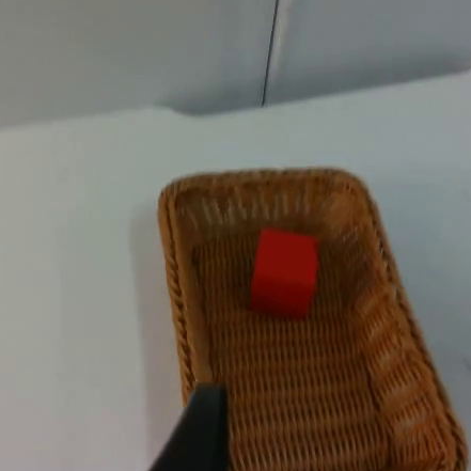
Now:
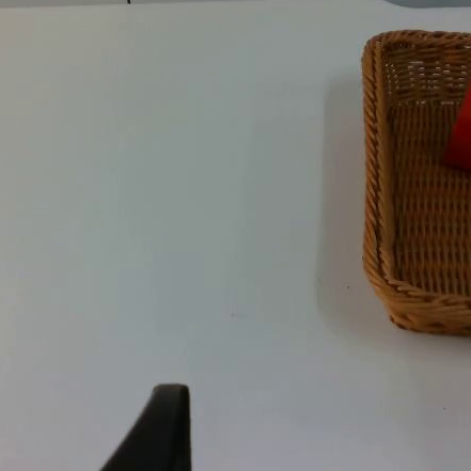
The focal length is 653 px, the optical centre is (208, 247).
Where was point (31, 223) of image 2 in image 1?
out of view
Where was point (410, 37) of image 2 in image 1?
[200, 183]
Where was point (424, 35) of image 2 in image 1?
[213, 179]
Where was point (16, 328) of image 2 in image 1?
out of view
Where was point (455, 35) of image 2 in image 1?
[241, 174]
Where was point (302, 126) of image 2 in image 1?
[110, 277]
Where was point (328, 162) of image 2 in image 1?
[141, 318]
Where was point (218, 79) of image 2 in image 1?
[14, 230]
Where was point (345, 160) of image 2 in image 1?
[158, 312]
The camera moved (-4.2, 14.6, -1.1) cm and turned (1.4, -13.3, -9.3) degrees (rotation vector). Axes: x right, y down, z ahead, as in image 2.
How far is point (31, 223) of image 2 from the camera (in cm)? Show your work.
In image 1: out of view, so can't triangulate
Depth by eye ≈ 52.5 cm
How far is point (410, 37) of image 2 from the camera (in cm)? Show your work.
In image 1: (200, 183)
Lens distortion: small
Corrected for the turn = (200, 183) rotated by (-1.4, 13.3, 9.3) degrees = (363, 210)
Parallax in y = 210 − 37 = 173 px
Pixels from centre = 210 − 247 = -37 px
Depth = (focal length × move down − pixels from centre × move ahead) ÷ parallax = (653 × 14.6 − (-37) × (-1.1)) ÷ 173 = (9533.8 − 40.7) ÷ 173 = 9493.1 ÷ 173 = 54.9 cm
